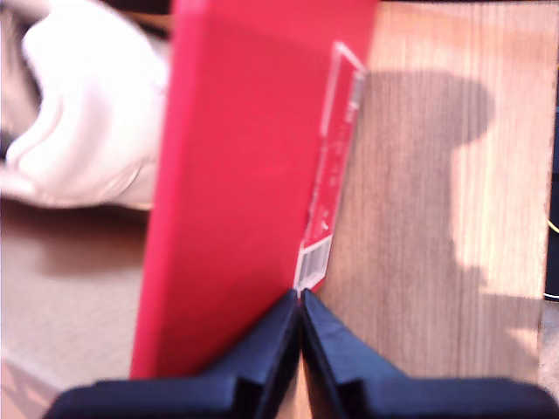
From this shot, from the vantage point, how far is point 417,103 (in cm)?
15.9

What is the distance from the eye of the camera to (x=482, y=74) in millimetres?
150

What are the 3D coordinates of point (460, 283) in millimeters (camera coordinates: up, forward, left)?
(-26, 157, -68)

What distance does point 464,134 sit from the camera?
15.3cm

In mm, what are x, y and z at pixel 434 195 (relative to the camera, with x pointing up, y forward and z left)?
(9, 158, -58)

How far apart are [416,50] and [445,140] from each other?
3.8 centimetres

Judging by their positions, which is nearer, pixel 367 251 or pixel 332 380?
pixel 332 380

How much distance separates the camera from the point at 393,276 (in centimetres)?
16.6

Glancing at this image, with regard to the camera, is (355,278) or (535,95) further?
(355,278)

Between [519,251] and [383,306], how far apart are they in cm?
5.6

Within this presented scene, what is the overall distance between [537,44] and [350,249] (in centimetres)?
10.3

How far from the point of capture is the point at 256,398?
68 millimetres

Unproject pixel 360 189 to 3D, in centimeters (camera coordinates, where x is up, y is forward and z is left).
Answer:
(1.2, 16.9, -3.0)

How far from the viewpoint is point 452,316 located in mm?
159

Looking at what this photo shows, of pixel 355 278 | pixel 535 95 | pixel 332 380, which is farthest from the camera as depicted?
pixel 355 278

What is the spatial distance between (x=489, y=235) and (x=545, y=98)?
0.053 meters

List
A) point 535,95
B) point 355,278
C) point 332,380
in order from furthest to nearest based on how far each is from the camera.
1. point 355,278
2. point 535,95
3. point 332,380

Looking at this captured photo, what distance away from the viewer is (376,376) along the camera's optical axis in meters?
0.078

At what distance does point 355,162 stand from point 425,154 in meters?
0.029

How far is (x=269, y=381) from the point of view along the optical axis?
7.8cm

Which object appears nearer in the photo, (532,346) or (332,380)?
(332,380)

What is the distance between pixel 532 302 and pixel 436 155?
0.215 feet

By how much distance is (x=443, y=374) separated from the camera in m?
0.162
